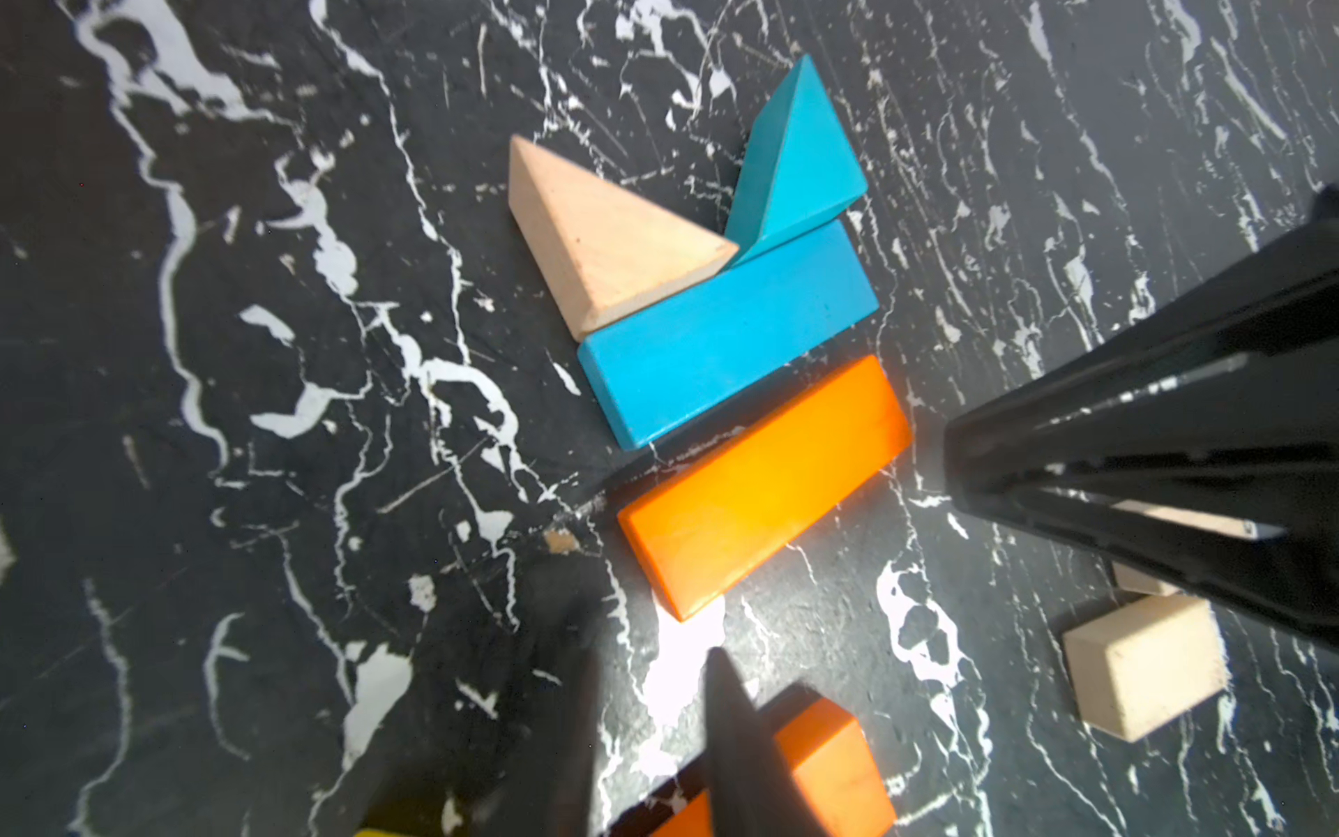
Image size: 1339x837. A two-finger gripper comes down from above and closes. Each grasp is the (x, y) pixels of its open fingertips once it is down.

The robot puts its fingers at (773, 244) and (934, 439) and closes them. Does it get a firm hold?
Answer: No

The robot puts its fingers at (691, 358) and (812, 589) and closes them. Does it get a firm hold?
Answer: Yes

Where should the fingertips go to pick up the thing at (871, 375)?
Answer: [[712, 392], [794, 555]]

